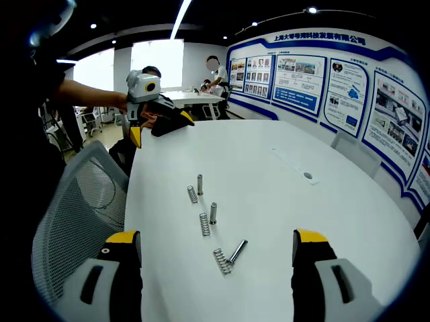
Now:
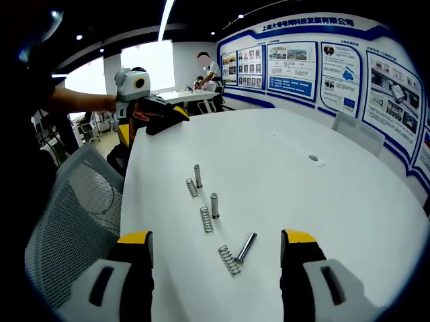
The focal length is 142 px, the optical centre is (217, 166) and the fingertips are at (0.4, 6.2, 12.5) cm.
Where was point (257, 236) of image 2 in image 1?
[248, 243]
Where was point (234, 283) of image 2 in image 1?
[225, 282]
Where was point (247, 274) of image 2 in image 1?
[237, 275]
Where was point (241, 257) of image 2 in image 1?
[232, 259]
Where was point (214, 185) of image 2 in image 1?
[214, 192]
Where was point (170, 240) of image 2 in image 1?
[170, 240]
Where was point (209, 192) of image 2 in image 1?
[208, 199]
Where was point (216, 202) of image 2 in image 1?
[214, 211]
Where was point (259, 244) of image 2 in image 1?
[248, 250]
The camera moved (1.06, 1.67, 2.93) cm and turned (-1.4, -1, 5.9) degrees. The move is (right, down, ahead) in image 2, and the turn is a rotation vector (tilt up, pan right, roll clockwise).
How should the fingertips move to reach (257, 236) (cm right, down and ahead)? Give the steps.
Match in image 1: (248, 243)
Lens distortion: too large to triangulate
Estimated depth ≈ 21.6 cm
Right of the camera ≈ 7.0 cm
Down from the camera ≈ 12.2 cm
Offset = (right, down, depth) - fingertips = (7.0, 12.2, 21.6) - (0.4, 6.2, 12.5) = (6.6, 6.0, 9.1) cm
Between the fingers? no
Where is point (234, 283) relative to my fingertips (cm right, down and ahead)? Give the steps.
Match in image 1: (225, 282)
Lens distortion: too large to triangulate
Estimated depth ≈ 15.1 cm
Right of the camera ≈ 2.4 cm
Down from the camera ≈ 16.8 cm
Offset = (right, down, depth) - fingertips = (2.4, 16.8, 15.1) - (0.4, 6.2, 12.5) = (2.0, 10.6, 2.6) cm
Between the fingers? no
